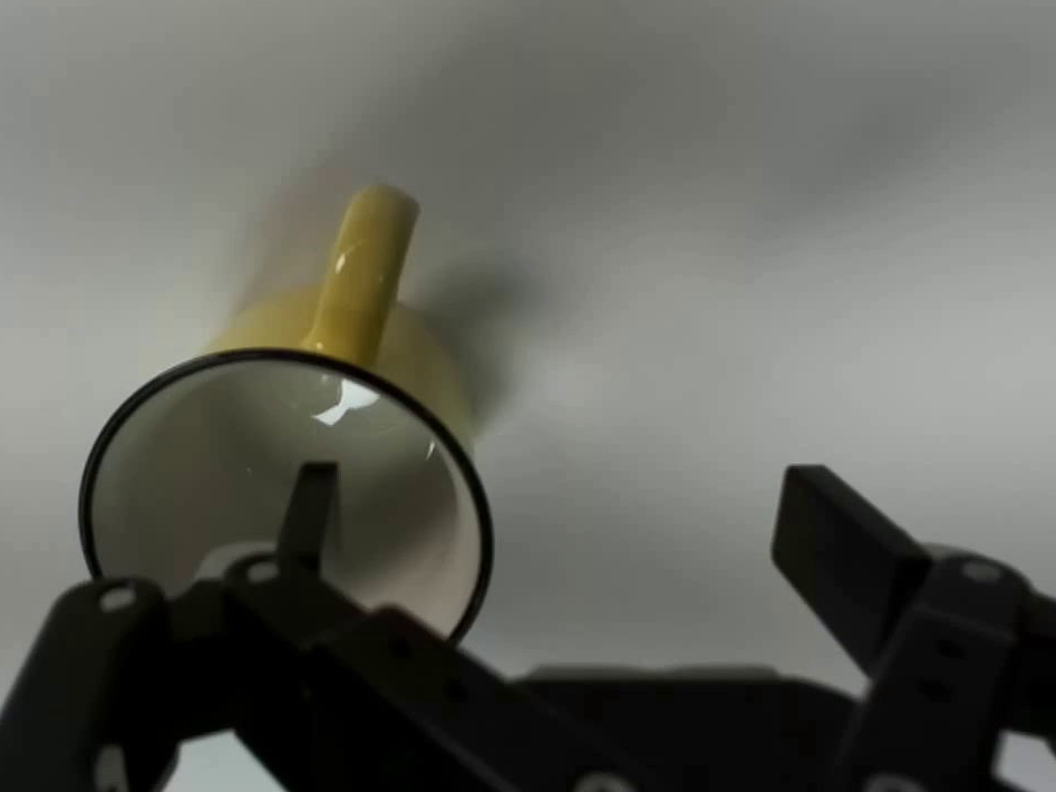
Question: A puck slides from the cup horizontally toward the right border of the image. Will it go over the image's central vertical line?
Answer: yes

Question: Suppose the image is mirrored top-to-bottom; is the handle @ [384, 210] then positioned lower in it than the cup?
Answer: yes

